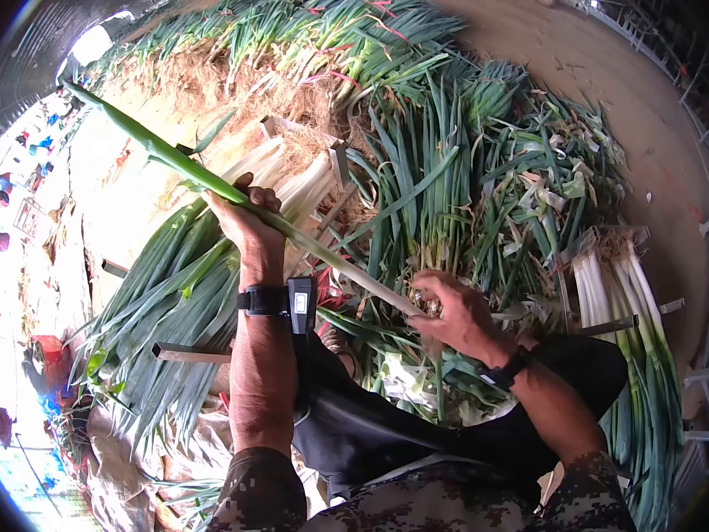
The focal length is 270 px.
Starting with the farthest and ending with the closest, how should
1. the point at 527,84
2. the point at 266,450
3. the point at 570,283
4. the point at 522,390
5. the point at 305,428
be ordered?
1. the point at 527,84
2. the point at 570,283
3. the point at 305,428
4. the point at 522,390
5. the point at 266,450

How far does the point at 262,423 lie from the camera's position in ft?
0.87

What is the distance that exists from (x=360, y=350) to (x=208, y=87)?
174.6cm

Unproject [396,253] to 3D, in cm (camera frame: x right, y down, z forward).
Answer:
(12.8, -3.7, 82.1)

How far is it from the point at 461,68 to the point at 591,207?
95.1 cm

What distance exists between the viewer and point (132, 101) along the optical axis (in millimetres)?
1645

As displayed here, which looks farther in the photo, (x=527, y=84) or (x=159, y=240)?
(x=527, y=84)

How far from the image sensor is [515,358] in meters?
0.29

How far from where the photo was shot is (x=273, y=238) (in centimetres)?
33.5

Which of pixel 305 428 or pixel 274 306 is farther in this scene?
pixel 305 428

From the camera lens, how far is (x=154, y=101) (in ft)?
5.25

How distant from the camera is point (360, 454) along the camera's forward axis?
356 millimetres

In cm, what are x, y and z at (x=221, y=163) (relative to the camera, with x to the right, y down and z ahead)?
(-65.6, -50.4, 115.6)

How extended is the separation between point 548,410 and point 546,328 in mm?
503

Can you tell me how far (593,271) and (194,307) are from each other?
0.97 metres

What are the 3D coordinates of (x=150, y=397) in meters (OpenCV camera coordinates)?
(-0.468, 0.303, 0.438)

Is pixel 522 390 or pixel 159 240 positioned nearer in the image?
pixel 522 390

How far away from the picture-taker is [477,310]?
32.3cm

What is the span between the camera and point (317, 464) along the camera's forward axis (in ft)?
1.15

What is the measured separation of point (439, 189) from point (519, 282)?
400 mm

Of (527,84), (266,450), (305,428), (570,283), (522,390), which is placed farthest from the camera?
(527,84)

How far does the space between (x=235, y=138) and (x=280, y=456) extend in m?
1.39

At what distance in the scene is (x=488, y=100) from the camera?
0.87 metres
